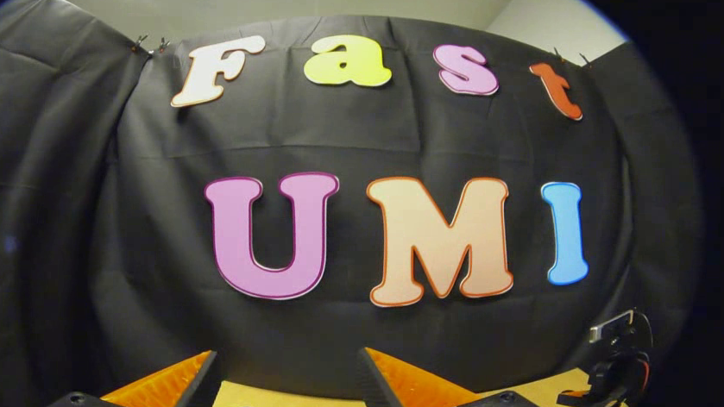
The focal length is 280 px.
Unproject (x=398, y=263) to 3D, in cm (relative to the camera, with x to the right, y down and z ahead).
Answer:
(7.8, 13.7, 55.7)

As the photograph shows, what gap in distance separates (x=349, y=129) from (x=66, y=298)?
92.6 centimetres

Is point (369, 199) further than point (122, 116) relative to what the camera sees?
No

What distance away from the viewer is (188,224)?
0.577m

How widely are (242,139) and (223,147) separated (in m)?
0.056

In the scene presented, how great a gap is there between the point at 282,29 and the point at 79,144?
2.780 feet

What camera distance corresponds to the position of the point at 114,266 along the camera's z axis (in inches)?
20.66

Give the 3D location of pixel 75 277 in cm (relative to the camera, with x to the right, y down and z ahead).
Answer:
(-77.6, 21.0, 42.3)

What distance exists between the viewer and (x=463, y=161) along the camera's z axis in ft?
2.016

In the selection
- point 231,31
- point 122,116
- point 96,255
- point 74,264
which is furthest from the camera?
point 231,31

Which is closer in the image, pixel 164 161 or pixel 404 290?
pixel 404 290

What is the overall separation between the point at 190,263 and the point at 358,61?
0.804 meters

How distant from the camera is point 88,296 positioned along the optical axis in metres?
0.456

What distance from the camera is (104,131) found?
0.604m

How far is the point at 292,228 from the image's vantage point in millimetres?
572

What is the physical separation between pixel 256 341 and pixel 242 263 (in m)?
0.221

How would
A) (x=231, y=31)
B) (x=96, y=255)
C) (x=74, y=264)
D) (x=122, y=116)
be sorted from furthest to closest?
(x=231, y=31) > (x=122, y=116) > (x=96, y=255) > (x=74, y=264)

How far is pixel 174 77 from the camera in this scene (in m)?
0.769

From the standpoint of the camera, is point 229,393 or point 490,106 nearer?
point 229,393

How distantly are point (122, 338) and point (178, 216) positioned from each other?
0.452 metres

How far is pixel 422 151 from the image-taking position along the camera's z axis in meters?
0.630

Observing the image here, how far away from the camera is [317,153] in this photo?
2.017ft

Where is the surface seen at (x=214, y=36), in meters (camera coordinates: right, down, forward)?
(-0.547, -0.847, 0.855)
